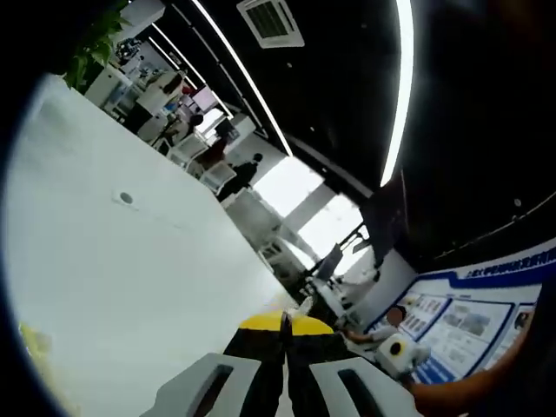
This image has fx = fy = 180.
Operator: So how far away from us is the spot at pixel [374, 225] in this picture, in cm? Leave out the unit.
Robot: 92.9
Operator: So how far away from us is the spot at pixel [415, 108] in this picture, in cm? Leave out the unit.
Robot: 139.6
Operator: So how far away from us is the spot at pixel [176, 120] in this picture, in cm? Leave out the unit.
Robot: 231.3
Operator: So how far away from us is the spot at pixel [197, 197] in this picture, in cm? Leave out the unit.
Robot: 80.6
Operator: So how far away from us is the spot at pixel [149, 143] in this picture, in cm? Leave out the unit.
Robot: 208.8
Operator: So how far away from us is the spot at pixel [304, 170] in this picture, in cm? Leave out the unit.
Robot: 540.6
